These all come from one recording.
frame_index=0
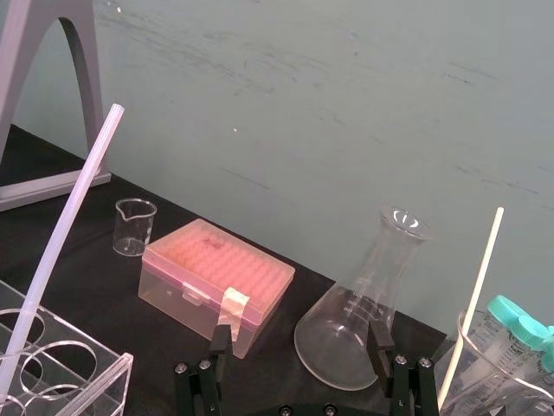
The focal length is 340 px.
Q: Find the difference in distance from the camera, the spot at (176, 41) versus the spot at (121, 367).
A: 50.7 centimetres
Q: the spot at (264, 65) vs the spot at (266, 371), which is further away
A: The spot at (264, 65)
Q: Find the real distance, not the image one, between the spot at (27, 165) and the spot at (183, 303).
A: 32.0 centimetres
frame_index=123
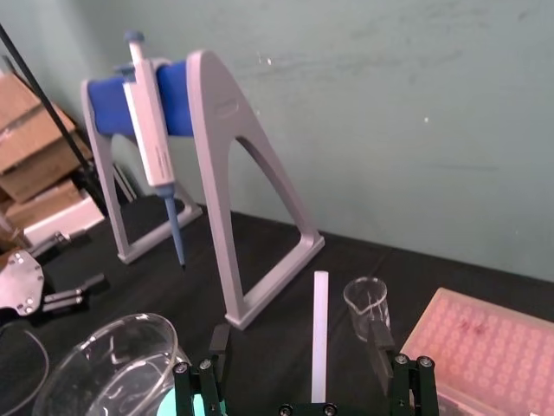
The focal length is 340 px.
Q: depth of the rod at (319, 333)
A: 16.6 centimetres
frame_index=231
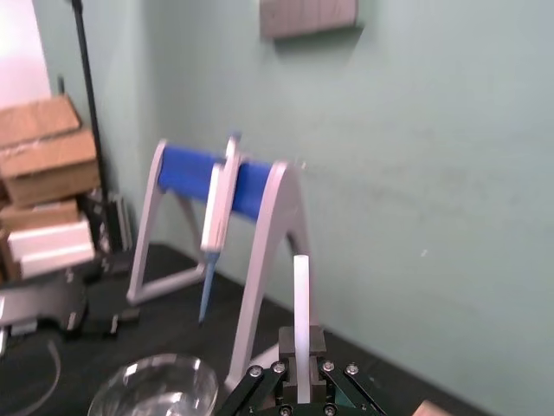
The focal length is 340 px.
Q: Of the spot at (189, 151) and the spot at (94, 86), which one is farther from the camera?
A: The spot at (94, 86)
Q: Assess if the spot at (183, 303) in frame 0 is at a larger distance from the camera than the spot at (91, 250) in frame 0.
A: No
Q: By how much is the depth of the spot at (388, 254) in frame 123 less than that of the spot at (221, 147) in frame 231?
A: 62.9 centimetres
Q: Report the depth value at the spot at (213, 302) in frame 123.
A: 42.6 centimetres
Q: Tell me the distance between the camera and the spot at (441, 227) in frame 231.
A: 64.0 centimetres
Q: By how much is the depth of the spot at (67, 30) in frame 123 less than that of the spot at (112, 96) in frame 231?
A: 31.7 centimetres
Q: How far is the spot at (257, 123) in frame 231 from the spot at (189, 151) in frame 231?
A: 42.9 centimetres
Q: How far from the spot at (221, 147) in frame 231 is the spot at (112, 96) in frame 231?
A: 79.0 centimetres
